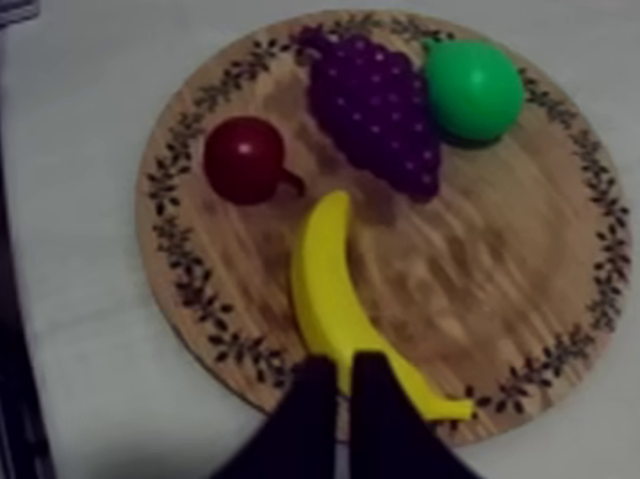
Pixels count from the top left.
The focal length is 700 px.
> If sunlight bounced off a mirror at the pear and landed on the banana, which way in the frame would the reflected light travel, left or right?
Left.
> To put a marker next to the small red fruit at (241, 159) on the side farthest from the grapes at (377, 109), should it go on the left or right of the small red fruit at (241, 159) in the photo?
Left.
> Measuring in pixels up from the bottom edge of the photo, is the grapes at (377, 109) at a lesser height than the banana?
No.
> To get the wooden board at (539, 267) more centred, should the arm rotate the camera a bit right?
Yes.
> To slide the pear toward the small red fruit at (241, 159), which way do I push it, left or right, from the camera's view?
Left.
